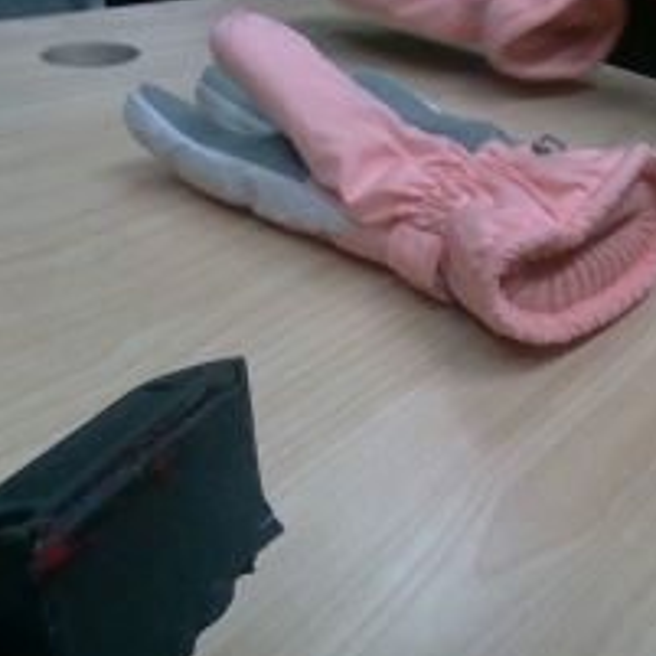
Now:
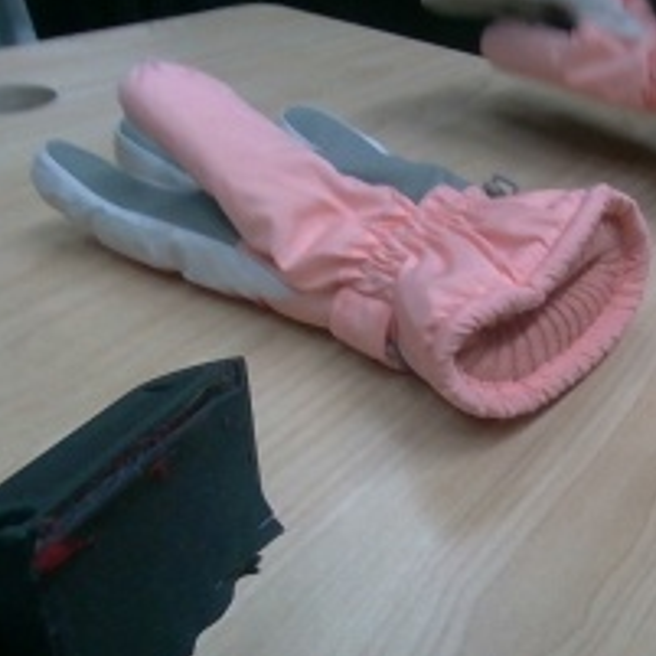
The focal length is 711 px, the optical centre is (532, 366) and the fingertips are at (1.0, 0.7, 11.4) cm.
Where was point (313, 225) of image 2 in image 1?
[377, 166]
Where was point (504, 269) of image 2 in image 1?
[548, 210]
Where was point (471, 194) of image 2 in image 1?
[520, 150]
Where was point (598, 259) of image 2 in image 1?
[635, 216]
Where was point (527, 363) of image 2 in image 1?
[563, 299]
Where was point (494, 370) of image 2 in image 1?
[533, 301]
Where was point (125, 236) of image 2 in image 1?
[204, 171]
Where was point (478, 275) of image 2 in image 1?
[524, 212]
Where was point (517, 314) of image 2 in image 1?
[557, 251]
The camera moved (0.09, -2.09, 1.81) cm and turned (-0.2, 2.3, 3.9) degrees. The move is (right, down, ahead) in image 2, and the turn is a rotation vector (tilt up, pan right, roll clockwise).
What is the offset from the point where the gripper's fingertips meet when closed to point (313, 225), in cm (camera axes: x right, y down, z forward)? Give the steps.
Same point in image 1: (377, 166)
Lens distortion: small
Corrected for the turn = (377, 166) rotated by (0.2, -2.3, -3.9) degrees = (333, 173)
Parallax in y = 173 - 225 = -52 px
Pixels from centre = 173 - 366 = -193 px
Depth = (focal length · move down - pixels from centre · move ahead) / parallax = (711 · (-2.09) - (-193) · 1.81) / (-52) = (-1485.99 - (-349.33)) / (-52) = -1136.66 / (-52) = 21.9 cm
Right of the camera = (x - centre x) · depth / focal length = (313 - 532) · 21.9 / 711 = -6.7 cm
Down from the camera = (y - centre y) · depth / focal length = (225 - 366) · 21.9 / 711 = -4.3 cm
Offset = (right, down, depth) - fingertips = (-6.7, -4.3, 21.9) - (1.0, 0.7, 11.4) = (-7.7, -5.0, 10.5) cm
Between the fingers? no
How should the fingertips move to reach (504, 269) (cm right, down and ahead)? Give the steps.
Same point in image 1: (548, 210)
Lens distortion: small
Corrected for the turn = (548, 210) rotated by (0.2, -2.3, -3.9) degrees = (509, 208)
Parallax in y = 208 - 269 = -61 px
Pixels from centre = 208 - 366 = -158 px
Depth = (focal length · move down - pixels from centre · move ahead) / parallax = (711 · (-2.09) - (-158) · 1.81) / (-61) = (-1485.99 - (-285.98)) / (-61) = -1200.01 / (-61) = 19.7 cm
Right of the camera = (x - centre x) · depth / focal length = (504 - 532) · 19.7 / 711 = -0.8 cm
Down from the camera = (y - centre y) · depth / focal length = (269 - 366) · 19.7 / 711 = -2.7 cm
Offset = (right, down, depth) - fingertips = (-0.8, -2.7, 19.7) - (1.0, 0.7, 11.4) = (-1.8, -3.4, 8.3) cm
Between the fingers? no
